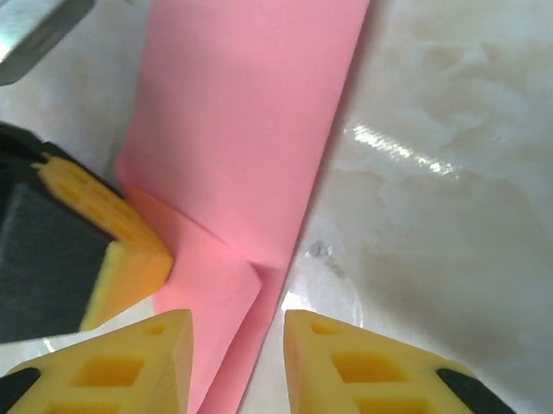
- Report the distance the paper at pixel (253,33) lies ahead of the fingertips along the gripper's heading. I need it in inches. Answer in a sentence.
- The approach-axis offset between the TCP and the paper at pixel (253,33) is 3.1 inches.
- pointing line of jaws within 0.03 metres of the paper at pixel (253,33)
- no
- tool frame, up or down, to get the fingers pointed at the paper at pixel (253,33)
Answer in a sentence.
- In gripper coordinates, pointing straight at the paper at pixel (253,33) requires the gripper to move up.
